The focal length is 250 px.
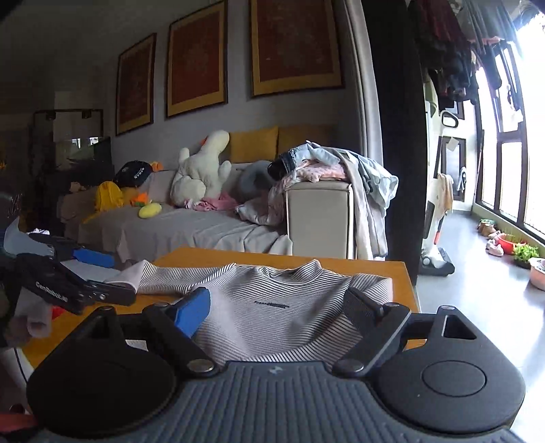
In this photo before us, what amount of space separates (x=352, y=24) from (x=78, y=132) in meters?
3.025

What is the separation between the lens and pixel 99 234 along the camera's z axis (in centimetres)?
151.4

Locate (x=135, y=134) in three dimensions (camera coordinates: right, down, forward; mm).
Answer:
(-1501, -1037, 2282)

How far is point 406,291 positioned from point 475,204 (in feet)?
12.363

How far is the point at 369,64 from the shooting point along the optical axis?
40.84 inches

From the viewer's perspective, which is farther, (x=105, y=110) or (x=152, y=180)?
(x=105, y=110)

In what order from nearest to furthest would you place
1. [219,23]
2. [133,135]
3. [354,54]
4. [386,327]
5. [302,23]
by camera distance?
1. [386,327]
2. [354,54]
3. [302,23]
4. [219,23]
5. [133,135]

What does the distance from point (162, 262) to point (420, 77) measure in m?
1.474

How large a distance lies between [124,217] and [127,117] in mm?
1487

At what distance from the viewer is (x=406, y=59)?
1010 millimetres

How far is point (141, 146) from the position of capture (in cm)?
227.3

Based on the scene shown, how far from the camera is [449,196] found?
54.37 inches

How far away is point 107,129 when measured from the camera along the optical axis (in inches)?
96.34

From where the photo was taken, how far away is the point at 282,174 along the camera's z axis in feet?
3.349

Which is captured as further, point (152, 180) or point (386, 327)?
point (152, 180)

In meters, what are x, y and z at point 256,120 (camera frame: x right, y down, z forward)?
(-0.138, -0.836, 1.776)

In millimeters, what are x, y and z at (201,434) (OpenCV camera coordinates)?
(-14, 38, 35)

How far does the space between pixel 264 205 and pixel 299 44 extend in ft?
4.211

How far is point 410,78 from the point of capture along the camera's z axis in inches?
40.91

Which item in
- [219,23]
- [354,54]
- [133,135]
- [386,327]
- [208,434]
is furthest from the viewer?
[133,135]

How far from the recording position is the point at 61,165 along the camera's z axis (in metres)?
2.010

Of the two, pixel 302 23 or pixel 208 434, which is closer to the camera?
pixel 208 434

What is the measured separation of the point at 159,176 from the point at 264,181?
1.059 meters
